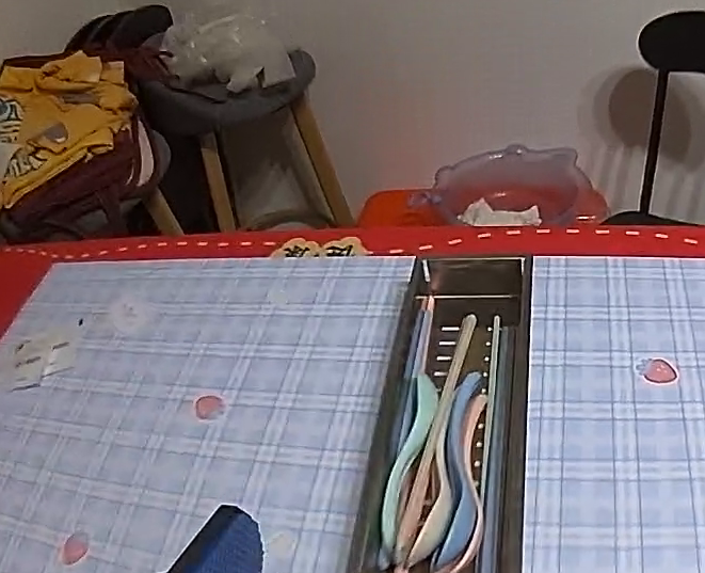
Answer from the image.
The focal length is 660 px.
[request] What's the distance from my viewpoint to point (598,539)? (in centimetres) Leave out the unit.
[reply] 36.3
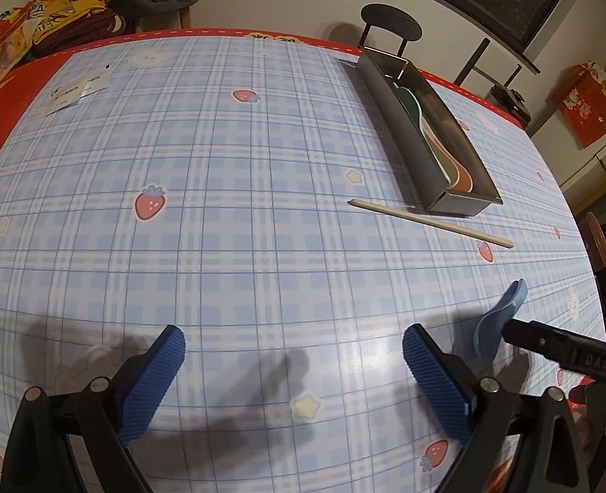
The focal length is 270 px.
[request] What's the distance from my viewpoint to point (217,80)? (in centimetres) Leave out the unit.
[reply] 26.4
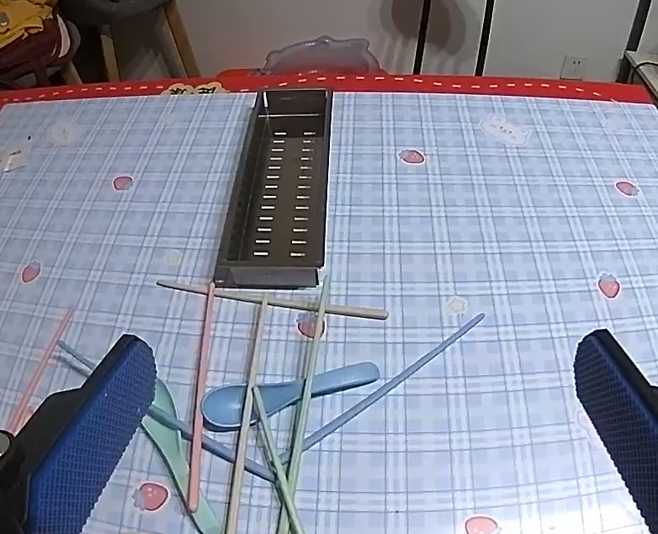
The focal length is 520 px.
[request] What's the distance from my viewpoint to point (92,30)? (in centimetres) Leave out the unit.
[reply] 110.1
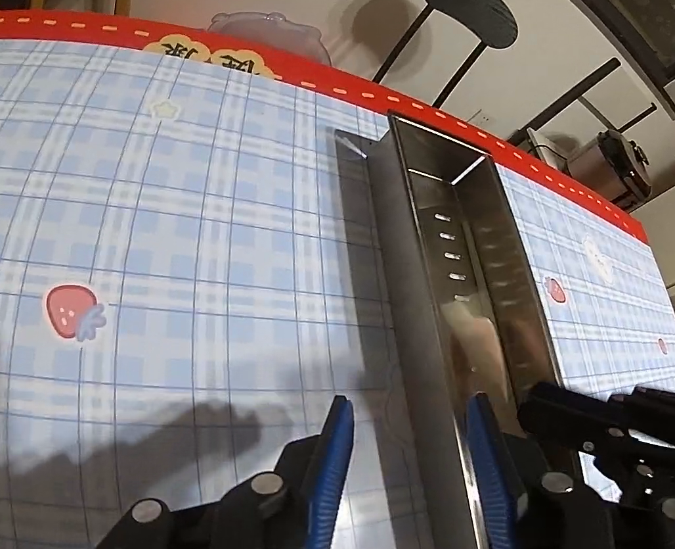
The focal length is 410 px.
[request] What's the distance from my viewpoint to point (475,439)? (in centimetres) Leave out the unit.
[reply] 9.8
